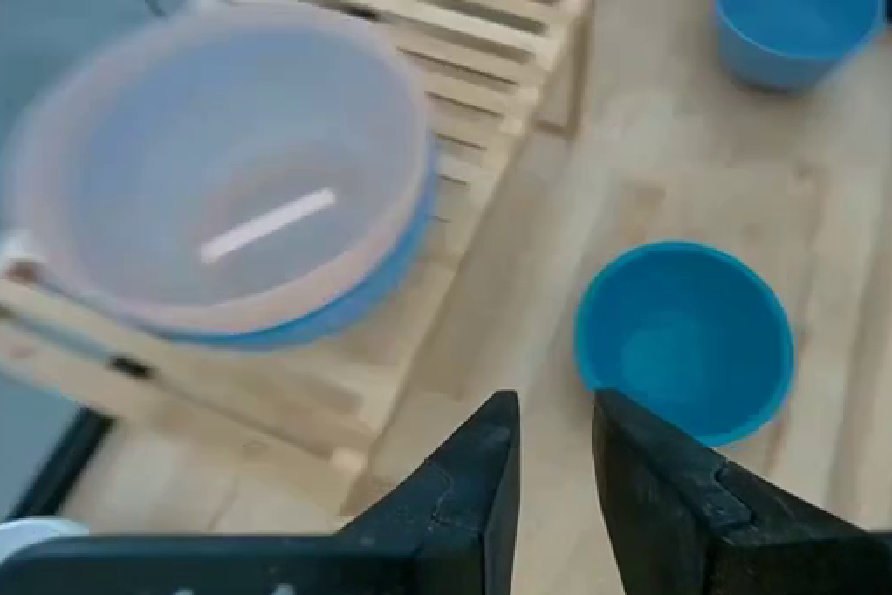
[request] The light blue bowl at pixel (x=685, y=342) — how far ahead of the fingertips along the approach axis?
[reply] The approach depth from the fingertips to the light blue bowl at pixel (x=685, y=342) is about 33 centimetres.
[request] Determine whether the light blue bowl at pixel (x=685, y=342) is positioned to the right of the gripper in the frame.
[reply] Yes.
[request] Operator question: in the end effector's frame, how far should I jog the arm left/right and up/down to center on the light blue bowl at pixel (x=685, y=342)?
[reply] To line the gripper up with the light blue bowl at pixel (x=685, y=342) in its own frame, it should move 13 centimetres to the right and 12 centimetres down.
